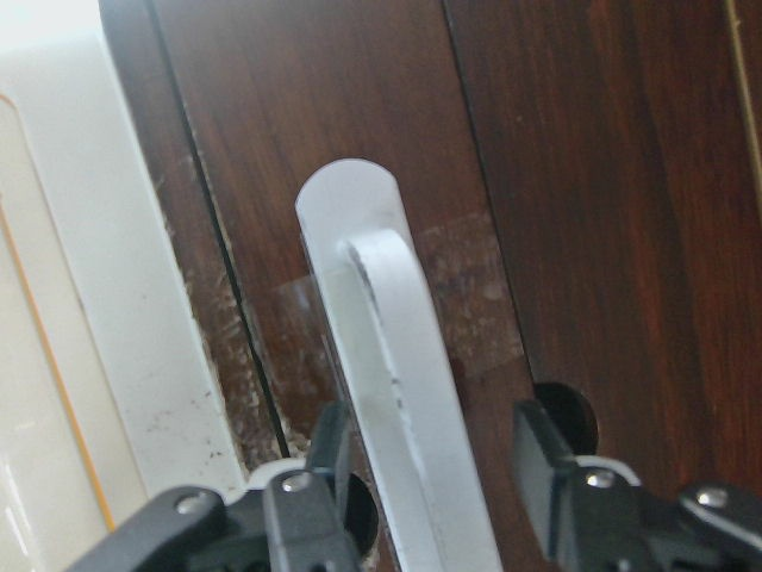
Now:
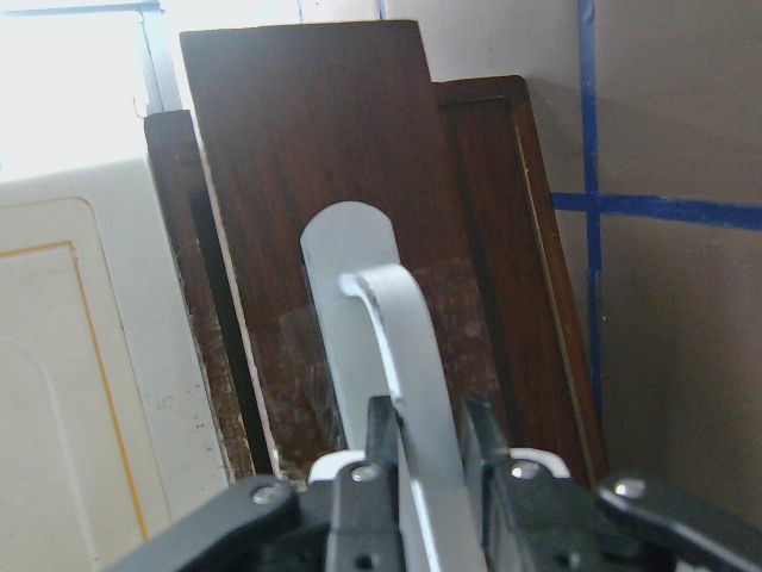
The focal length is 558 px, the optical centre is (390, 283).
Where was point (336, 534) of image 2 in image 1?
on the gripper
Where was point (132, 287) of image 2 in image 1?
[92, 241]
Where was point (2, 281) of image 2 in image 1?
out of view
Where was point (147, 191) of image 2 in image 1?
[103, 77]
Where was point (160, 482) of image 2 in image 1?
hidden
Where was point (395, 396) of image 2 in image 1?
moved
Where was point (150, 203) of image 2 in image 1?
[110, 98]
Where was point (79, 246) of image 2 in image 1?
[0, 174]
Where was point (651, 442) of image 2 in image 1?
out of view
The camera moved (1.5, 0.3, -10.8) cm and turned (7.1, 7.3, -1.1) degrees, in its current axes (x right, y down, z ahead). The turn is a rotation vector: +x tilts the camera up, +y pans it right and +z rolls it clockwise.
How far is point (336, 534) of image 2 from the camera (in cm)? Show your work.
In image 1: it moves with the camera, so can't triangulate
Depth ≈ 8.4 cm
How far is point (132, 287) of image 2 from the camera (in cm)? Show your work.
In image 1: (92, 241)
Lens distortion: small
Without the rotation = (92, 241) rotated by (-7.1, -7.3, 1.1) degrees = (-5, 303)
Parallax in x = -5 - 132 = -137 px
Pixels from centre = -5 - 390 = -395 px
Depth = (focal length · move right - pixels from centre · move ahead) / parallax = (558 · 1.5 - (-395) · (-10.8)) / (-137) = (837 - 4266) / (-137) = -3429 / (-137) = 25.0 cm
